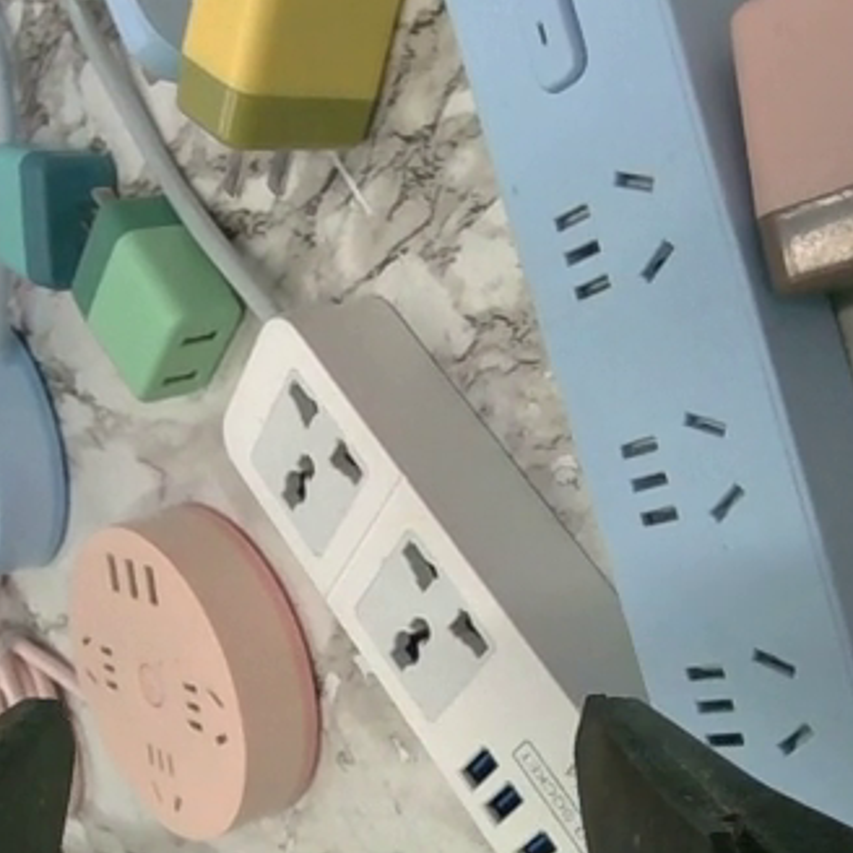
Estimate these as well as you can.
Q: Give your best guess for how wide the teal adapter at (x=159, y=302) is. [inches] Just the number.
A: 2.1
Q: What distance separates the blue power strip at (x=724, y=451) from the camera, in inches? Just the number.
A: 7.4
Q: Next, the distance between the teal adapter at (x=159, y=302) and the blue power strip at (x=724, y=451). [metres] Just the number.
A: 0.180
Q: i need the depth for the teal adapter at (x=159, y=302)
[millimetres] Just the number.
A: 312
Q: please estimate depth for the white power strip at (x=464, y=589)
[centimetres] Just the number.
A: 24.0
